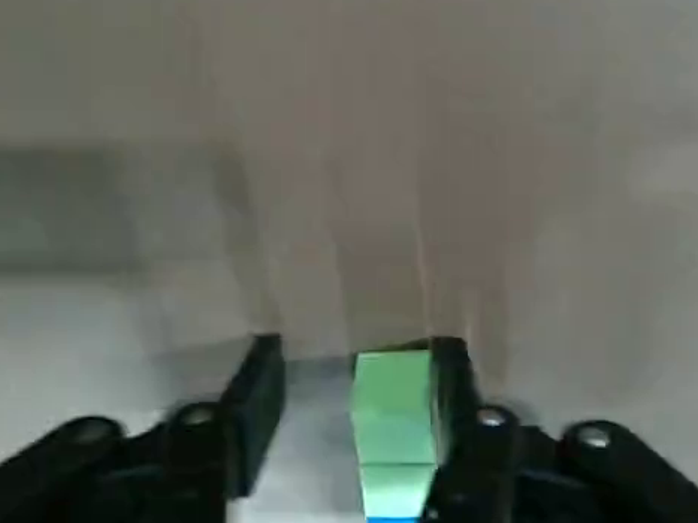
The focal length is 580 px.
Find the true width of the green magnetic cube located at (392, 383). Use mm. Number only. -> 18
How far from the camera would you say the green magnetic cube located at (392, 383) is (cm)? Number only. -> 14.3
